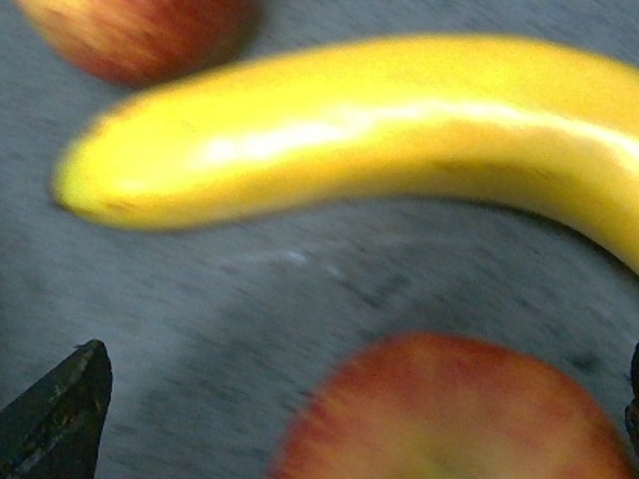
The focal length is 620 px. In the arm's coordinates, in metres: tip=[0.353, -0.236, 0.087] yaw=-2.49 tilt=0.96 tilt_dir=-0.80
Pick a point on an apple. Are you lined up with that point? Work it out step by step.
Apple: at (449, 461)
Spot straight below the gripper: (362, 359)
Error right in the picture ≈ 0.013 m
Error up in the picture ≈ -0.018 m
Picture right, in the arm's axes = (cos(yaw), sin(yaw)) = (cos(-2.49), sin(-2.49)) = (-0.795, -0.606)
Picture up, in the arm's axes = (-sin(yaw), cos(yaw)) = (0.606, -0.795)
Move = error right * picture right + error up * picture up = 0.013 * (-0.795, -0.606) + (-0.018) * (0.606, -0.795) = (-0.021, 0.006) m
Goal = tip + move = (0.353, -0.236) + (-0.021, 0.006) = (0.332, -0.230) m
Distance to move = sqrt((-0.021)^2 + 0.006^2) = 0.022 m
Lined up (within 0.02 m)? 0.022 >= 0.02, so no
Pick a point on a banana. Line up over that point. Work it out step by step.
Banana: at (563, 133)
Spot straight below the gripper: (362, 359)
Error right in the picture ≈ 0.046 m
Error up in the picture ≈ 0.054 m
Picture right, in the arm's axes = (cos(yaw), sin(yaw)) = (cos(-2.49), sin(-2.49)) = (-0.795, -0.606)
Picture up, in the arm's axes = (-sin(yaw), cos(yaw)) = (0.606, -0.795)
Move = error right * picture right + error up * picture up = 0.046 * (-0.795, -0.606) + 0.054 * (0.606, -0.795) = (-0.004, -0.071) m
Goal = tip + move = (0.353, -0.236) + (-0.004, -0.071) = (0.349, -0.307) m
Distance to move = sqrt((-0.004)^2 + (-0.071)^2) = 0.071 m
Lined up before the move (within 0.02 m)? 0.071 >= 0.02, so no
